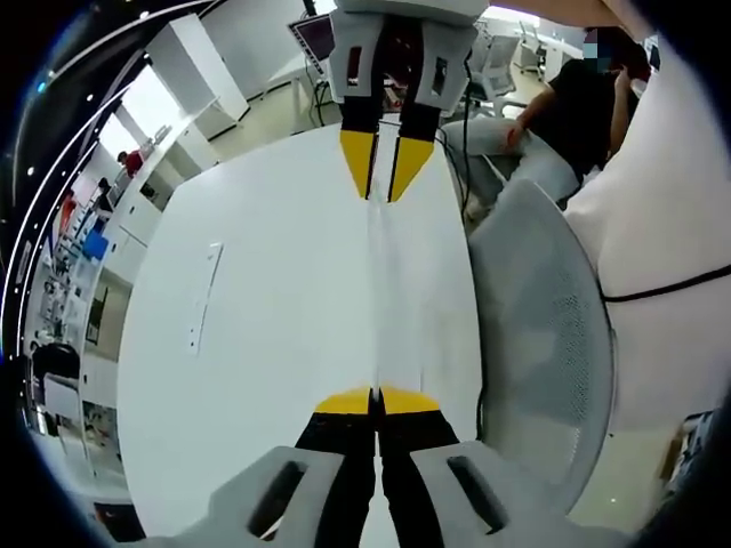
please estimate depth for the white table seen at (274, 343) 15.8 inches
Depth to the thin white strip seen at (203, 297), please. 19.2 inches
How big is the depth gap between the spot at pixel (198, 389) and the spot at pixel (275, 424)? 2.1 inches
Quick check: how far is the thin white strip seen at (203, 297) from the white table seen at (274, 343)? 10.3 inches
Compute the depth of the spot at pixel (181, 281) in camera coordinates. 21.2 inches
